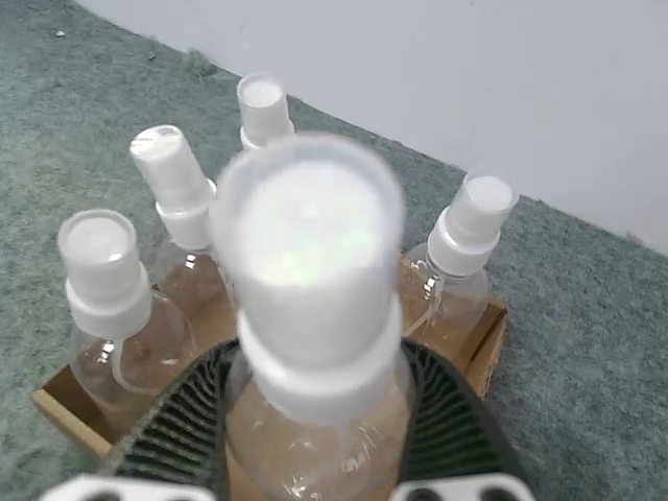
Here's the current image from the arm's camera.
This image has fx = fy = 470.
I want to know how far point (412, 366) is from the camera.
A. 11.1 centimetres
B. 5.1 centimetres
A
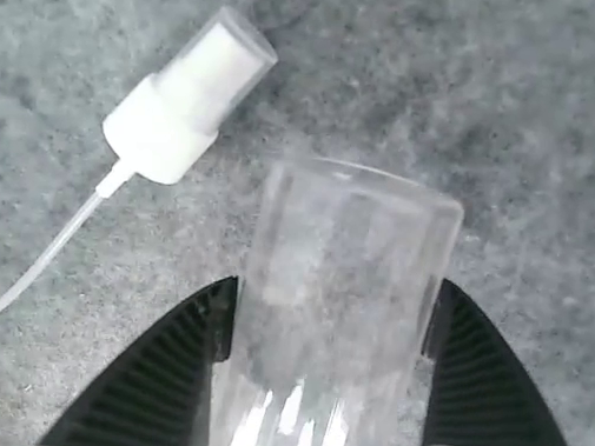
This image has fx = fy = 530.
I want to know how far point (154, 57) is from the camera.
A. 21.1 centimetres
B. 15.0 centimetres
B
